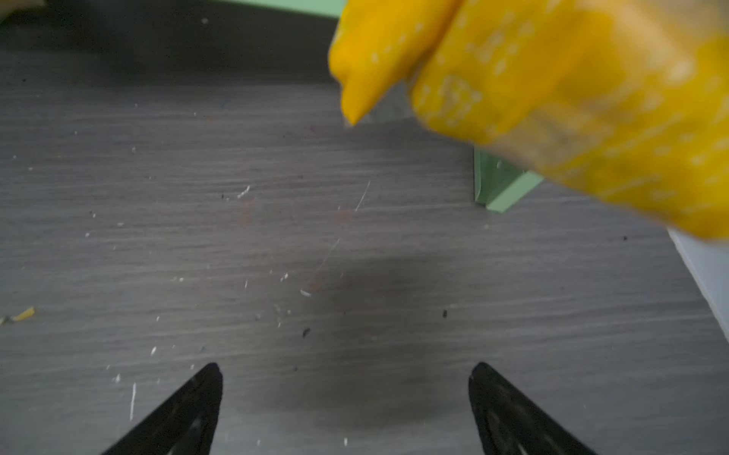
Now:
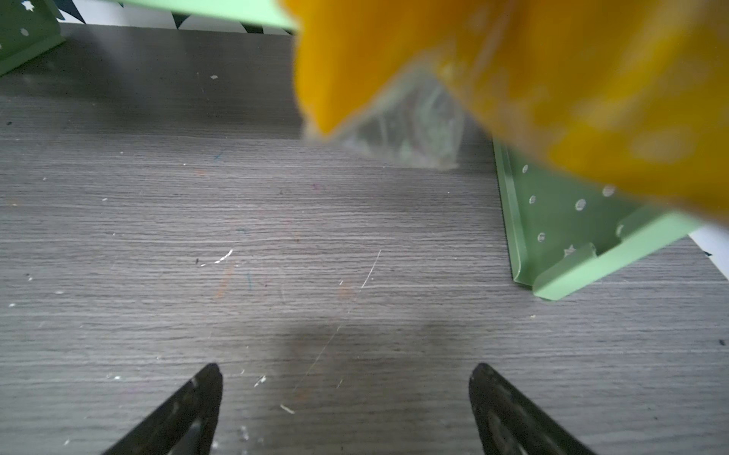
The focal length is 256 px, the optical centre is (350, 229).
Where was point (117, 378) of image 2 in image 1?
[181, 279]
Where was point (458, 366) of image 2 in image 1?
[427, 261]
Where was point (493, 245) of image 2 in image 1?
[462, 173]
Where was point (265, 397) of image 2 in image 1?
[289, 286]
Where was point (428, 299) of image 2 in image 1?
[407, 217]
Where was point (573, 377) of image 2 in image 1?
[510, 265]
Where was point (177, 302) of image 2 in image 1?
[213, 227]
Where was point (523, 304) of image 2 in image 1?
[480, 217]
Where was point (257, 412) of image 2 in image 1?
[284, 295]
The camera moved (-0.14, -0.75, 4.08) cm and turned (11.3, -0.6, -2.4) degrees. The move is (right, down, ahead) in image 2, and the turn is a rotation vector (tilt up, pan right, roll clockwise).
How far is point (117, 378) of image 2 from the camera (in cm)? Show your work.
In image 1: (181, 279)
Lens distortion: small, but non-square pixels can throw off triangulation
Depth ≈ 12.2 cm
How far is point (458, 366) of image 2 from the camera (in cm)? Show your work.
In image 1: (427, 261)
Lens distortion: small, but non-square pixels can throw off triangulation
Depth ≈ 13.1 cm
